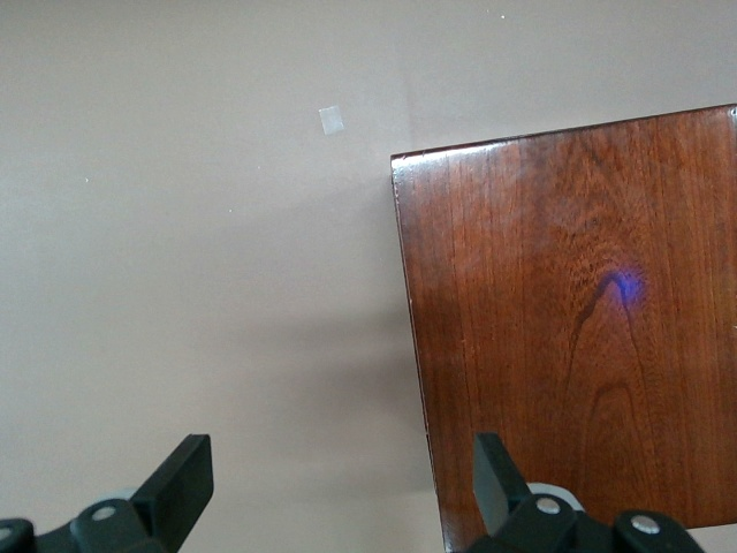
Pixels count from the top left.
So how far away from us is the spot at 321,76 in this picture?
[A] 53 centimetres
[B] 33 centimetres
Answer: [A]
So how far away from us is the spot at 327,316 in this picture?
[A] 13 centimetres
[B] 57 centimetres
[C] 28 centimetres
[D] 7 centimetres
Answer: [B]
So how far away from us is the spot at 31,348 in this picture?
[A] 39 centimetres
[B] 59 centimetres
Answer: [B]
